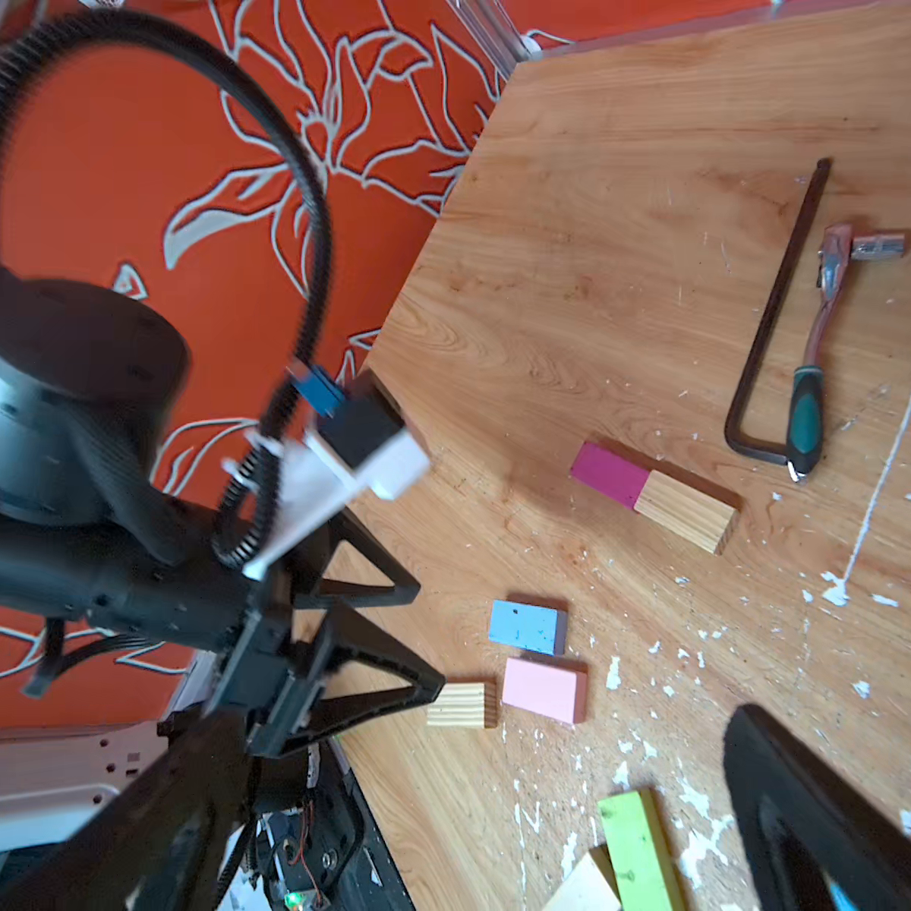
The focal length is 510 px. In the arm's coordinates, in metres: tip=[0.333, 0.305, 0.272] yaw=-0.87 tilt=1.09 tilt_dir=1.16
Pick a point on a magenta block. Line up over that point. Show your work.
Magenta block: at (609, 472)
Going straight down, the gripper lands at: (802, 726)
Gap right in the picture ≈ -0.086 m
Gap up in the picture ≈ 0.154 m
Picture right, in the arm's axes = (cos(yaw), sin(yaw)) = (cos(-0.87), sin(-0.87)) = (0.645, -0.764)
Picture up, in the arm's axes = (-sin(yaw), cos(yaw)) = (0.764, 0.645)
Move = gap right · picture right + gap up · picture up = -0.086 · (0.645, -0.764) + 0.154 · (0.764, 0.645) = (0.062, 0.165) m
Goal = tip + move = (0.333, 0.305) + (0.062, 0.165) = (0.395, 0.470) m
Length of the move = √(0.062² + 0.165²) = 0.176 m
Lined up before the move (within 0.02 m)? 0.176 ≥ 0.02, so no
